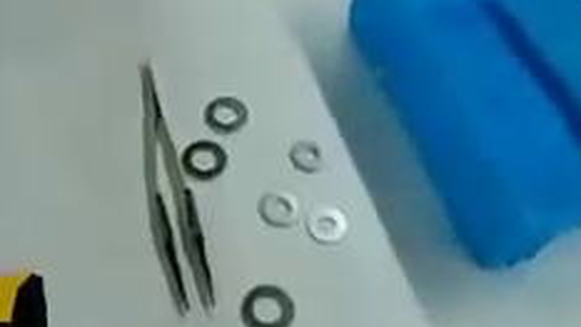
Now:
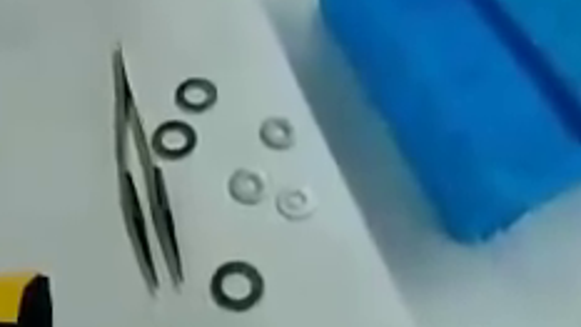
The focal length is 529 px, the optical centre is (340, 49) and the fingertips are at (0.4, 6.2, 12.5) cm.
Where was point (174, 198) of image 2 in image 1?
[205, 219]
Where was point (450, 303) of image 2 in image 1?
out of view
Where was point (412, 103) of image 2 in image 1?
[441, 129]
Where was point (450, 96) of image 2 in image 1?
[478, 123]
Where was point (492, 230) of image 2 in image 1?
[517, 258]
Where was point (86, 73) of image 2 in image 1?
[113, 87]
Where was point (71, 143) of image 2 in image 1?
[98, 160]
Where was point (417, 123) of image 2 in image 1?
[446, 149]
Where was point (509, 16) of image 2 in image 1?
[536, 46]
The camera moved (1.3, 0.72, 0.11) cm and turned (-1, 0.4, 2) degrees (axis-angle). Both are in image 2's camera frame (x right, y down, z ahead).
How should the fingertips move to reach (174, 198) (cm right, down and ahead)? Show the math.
In image 1: (205, 219)
Lens distortion: significant, but it mostly cancels in the depth
With the camera's turn undone = (205, 219) rotated by (1, -0.4, -2) degrees = (208, 214)
Parallax in x = 208 - 174 = 34 px
Pixels from centre = 208 - 340 = -132 px
Depth = (focal length · move right - pixels from centre · move ahead) / parallax = (529 · 1.3 - (-132) · 0.11) / 34 = (687.7 - (-14.52)) / 34 = 702.22 / 34 = 20.7 cm
Right of the camera ≈ -6.9 cm
Down from the camera ≈ 6.2 cm
From the fingertips = (right, down, depth) - fingertips = (-6.9, 6.2, 20.7) - (0.4, 6.2, 12.5) = (-7.3, 0.0, 8.2) cm
If I closed now, would that point be between the fingertips? no
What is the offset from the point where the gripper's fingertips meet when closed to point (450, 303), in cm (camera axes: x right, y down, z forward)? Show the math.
In image 1: out of view, so can't triangulate
Depth by eye ≈ 18.4 cm
Right of the camera ≈ 4.2 cm
Down from the camera ≈ 9.8 cm
From the fingertips = (right, down, depth) - fingertips = (4.2, 9.8, 18.4) - (0.4, 6.2, 12.5) = (3.8, 3.6, 5.9) cm
If I closed now, would that point be between the fingertips? no
